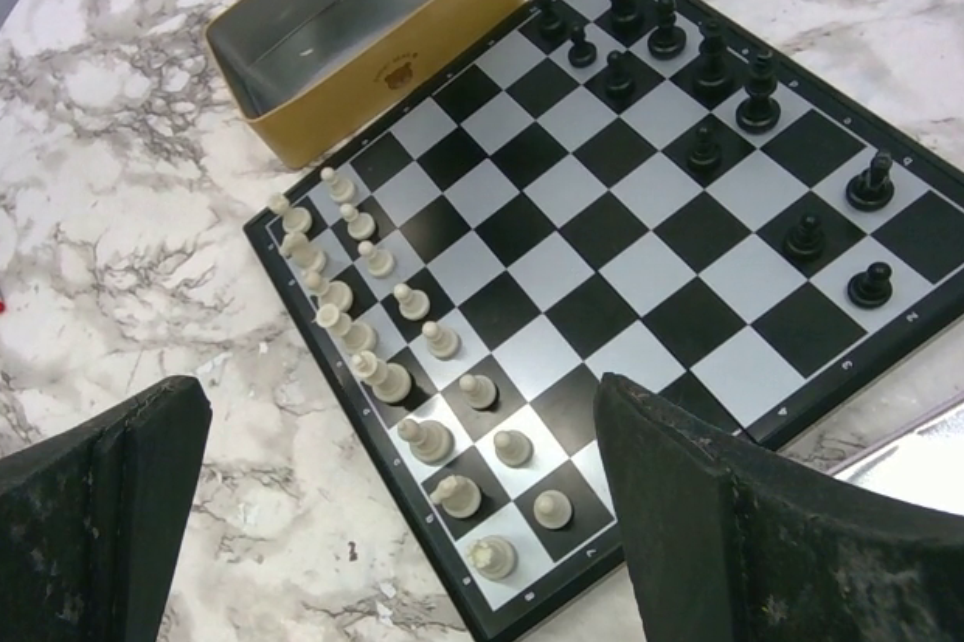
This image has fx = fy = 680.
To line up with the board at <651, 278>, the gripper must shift right.
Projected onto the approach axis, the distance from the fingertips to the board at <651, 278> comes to 0.129 m.
